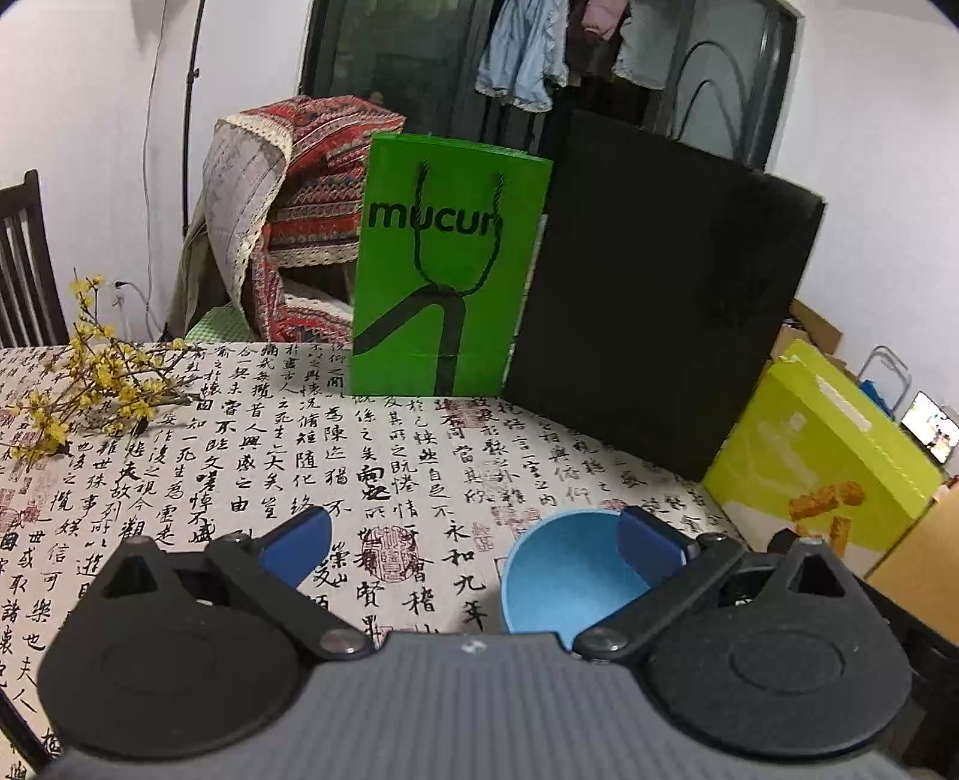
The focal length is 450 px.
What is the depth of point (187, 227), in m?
1.31
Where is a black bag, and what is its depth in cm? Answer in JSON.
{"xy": [660, 312], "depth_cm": 40.4}
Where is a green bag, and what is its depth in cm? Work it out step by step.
Position in the image: (444, 270)
Opposite edges: (357, 260), (525, 284)
Size in pixels = √((525 - 357)² + (284 - 260)²) = 170 px
True size ≈ 16.9 cm
Depth = focal length · true size / size in pixels = 450 · 16.9 / 170 = 44.7 cm
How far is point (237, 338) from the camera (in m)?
0.81
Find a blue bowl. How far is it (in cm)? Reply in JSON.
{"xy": [570, 576], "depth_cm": 31.6}
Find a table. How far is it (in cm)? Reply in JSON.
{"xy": [252, 456], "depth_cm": 38.1}
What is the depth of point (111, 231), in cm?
109.9
